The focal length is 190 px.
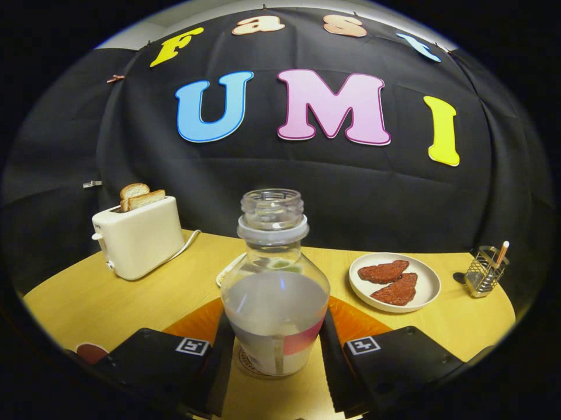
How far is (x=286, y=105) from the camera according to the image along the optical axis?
49.8 cm

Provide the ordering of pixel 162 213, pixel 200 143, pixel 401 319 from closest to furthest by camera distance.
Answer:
pixel 401 319, pixel 162 213, pixel 200 143

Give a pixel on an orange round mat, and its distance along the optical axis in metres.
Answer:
(193, 324), 0.086 metres

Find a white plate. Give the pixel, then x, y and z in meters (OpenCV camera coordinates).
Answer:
(427, 286), at (0.285, 0.164, 0.259)

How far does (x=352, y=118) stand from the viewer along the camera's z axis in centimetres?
47.6

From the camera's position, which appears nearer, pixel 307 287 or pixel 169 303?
pixel 307 287

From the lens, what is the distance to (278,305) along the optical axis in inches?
3.16

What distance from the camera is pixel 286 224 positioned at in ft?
0.267

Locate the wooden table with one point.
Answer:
(76, 297)

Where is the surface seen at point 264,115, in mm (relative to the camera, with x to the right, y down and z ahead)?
(-48, -333, 518)

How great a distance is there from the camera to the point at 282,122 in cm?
51.6

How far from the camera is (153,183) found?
25.65 inches

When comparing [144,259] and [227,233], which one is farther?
[227,233]

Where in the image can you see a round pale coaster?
(242,364)

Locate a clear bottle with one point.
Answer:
[275, 291]

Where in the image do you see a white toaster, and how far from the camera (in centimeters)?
(138, 239), 31.5 centimeters

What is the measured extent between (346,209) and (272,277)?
0.510 m

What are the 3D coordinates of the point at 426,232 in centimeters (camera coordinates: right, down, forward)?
(50.7, 8.3, 52.1)

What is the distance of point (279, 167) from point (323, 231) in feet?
0.860

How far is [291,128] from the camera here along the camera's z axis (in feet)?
1.692

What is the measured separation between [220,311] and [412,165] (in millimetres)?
629

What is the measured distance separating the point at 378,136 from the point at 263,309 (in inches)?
23.00

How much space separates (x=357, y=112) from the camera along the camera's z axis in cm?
46.7
